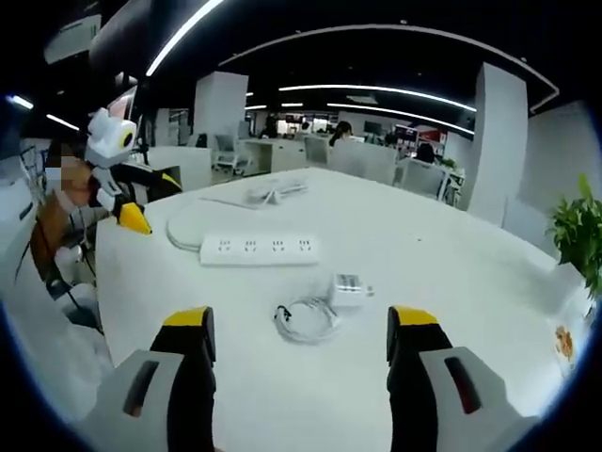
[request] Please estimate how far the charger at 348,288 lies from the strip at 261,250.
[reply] About 15.7 cm.
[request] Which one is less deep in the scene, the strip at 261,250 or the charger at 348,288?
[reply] The charger.
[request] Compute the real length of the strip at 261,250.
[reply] About 20.6 cm.
